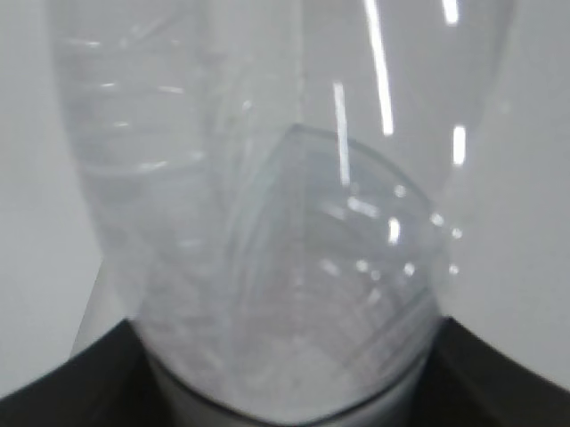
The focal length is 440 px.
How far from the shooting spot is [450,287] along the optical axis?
1.293 feet

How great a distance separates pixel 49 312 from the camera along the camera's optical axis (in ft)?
1.46

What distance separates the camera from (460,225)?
404mm

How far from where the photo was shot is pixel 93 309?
0.51 m

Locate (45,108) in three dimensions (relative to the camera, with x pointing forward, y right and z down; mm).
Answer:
(419, -229, -85)

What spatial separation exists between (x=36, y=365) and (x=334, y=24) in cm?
44.1

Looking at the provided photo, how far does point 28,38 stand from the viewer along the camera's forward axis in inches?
15.32

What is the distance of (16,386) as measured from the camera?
1.324 ft

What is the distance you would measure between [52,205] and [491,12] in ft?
1.55

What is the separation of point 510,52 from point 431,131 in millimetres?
106

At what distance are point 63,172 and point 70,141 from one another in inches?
1.32

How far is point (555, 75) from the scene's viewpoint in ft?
1.35

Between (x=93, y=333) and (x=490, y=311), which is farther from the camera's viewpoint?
(x=93, y=333)

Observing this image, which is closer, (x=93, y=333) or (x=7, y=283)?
(x=7, y=283)

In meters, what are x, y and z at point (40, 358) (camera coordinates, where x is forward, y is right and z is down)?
(0.434, -0.243, 0.158)

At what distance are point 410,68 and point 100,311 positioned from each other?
1.410 feet

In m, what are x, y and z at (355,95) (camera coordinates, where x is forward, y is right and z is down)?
(0.419, 0.066, -0.098)

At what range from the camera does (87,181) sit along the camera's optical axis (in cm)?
47.0

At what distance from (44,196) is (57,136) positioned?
0.06 m

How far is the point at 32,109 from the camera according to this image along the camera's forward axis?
0.40m
